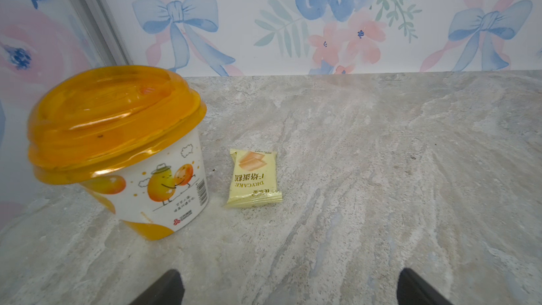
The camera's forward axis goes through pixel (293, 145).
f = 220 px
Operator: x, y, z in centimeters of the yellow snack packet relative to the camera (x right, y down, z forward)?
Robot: (-3.5, 2.3, 21.9)
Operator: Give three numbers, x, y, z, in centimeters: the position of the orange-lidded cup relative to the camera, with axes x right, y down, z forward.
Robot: (-9.5, -0.6, 12.1)
